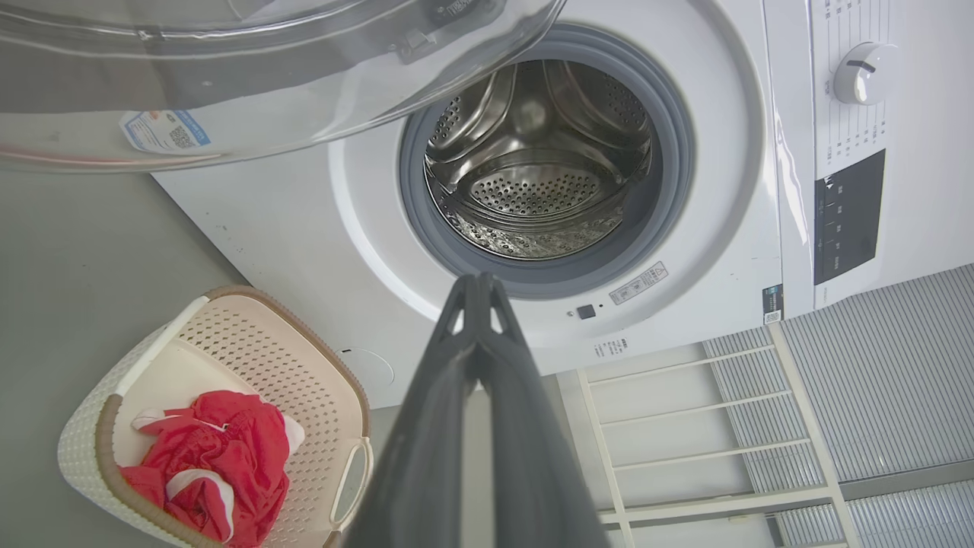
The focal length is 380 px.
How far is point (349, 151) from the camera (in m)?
0.451
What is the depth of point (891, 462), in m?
1.624
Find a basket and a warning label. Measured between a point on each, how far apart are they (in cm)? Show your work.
Basket: at (234, 345), depth ~ 50.0 cm
Warning label: at (654, 275), depth ~ 50.6 cm
Offset in the image plane ~ 57.2 cm
Depth offset = 50.6 - 50.0 = 0.6 cm
Distance = sqrt(offset in the image plane**2 + depth offset**2) = sqrt(57.2**2 + 0.6**2) = 57.2 cm
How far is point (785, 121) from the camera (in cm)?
37.2
